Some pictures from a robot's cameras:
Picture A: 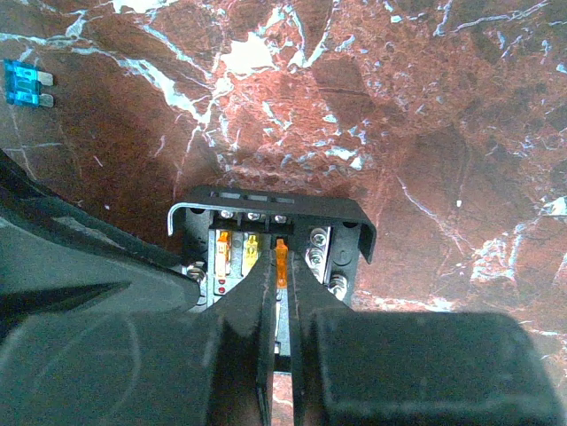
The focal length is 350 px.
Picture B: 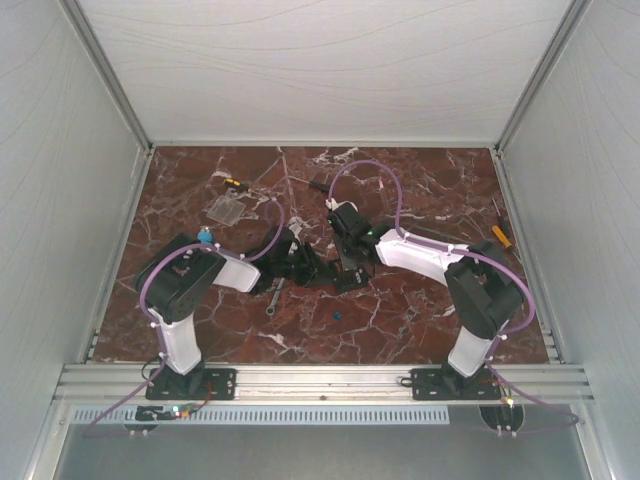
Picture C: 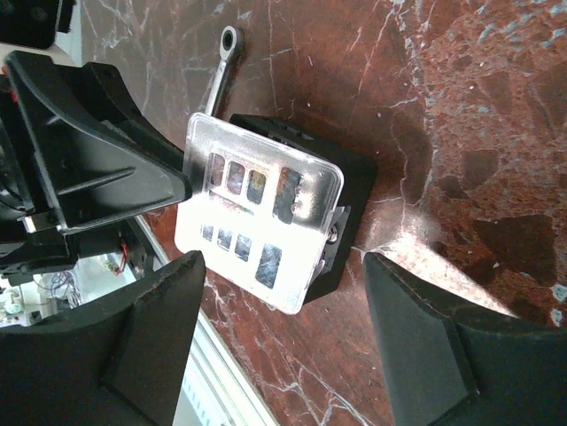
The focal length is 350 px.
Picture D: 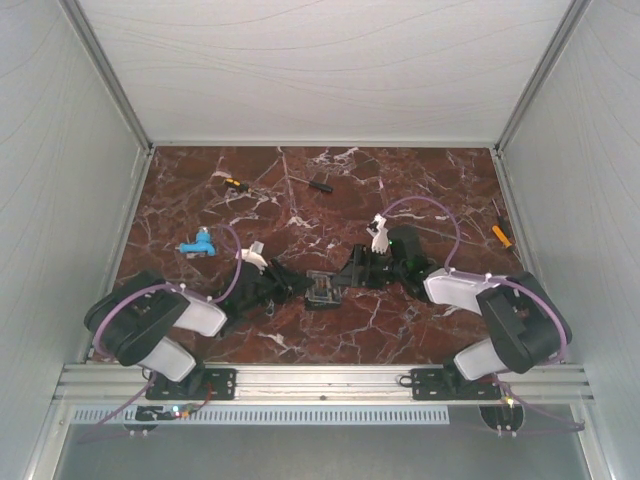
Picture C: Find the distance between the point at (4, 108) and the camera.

19.1cm

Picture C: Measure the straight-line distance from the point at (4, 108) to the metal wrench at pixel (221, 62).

13.5cm

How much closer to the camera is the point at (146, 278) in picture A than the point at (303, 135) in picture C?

4.9cm

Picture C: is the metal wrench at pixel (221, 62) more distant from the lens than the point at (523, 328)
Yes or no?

yes

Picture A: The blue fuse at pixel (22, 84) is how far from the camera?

15.3cm

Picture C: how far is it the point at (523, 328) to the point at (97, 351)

8.1cm

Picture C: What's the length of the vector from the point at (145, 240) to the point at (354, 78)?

34.8cm

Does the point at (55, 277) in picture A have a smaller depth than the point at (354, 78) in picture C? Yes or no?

yes

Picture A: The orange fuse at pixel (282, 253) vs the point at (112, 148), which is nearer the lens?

the orange fuse at pixel (282, 253)

